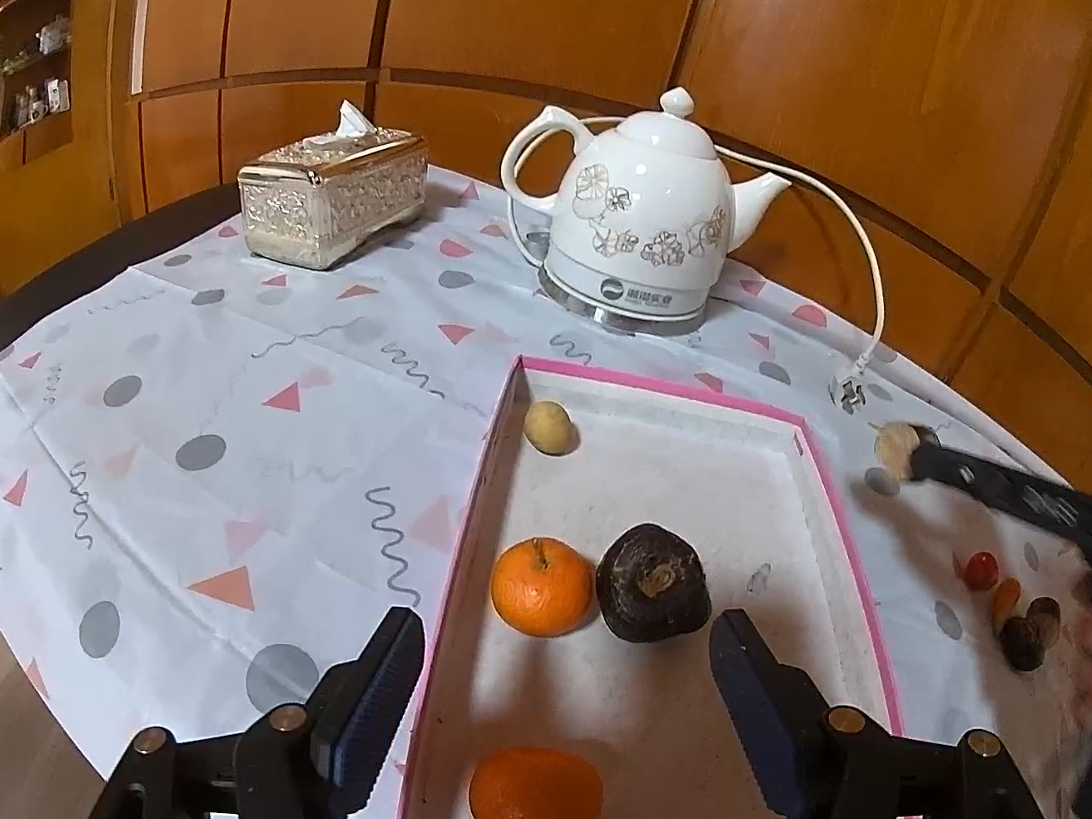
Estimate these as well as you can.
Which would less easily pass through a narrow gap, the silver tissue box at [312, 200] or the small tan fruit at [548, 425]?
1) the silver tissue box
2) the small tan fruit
1)
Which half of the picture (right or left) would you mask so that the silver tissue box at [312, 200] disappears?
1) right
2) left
2)
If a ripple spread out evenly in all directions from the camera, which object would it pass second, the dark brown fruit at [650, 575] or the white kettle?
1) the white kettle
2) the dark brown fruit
1)
